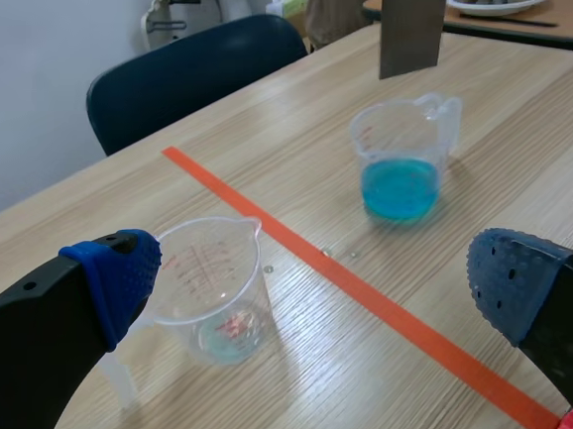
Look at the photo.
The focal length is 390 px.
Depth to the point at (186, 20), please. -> 2405 millimetres.
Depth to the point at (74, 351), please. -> 81 millimetres.
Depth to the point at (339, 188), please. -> 439 millimetres.
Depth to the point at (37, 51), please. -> 1560 millimetres.
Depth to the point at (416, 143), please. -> 409 millimetres.
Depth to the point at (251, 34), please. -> 749 millimetres.
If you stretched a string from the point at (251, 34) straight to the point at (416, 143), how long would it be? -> 478 millimetres.
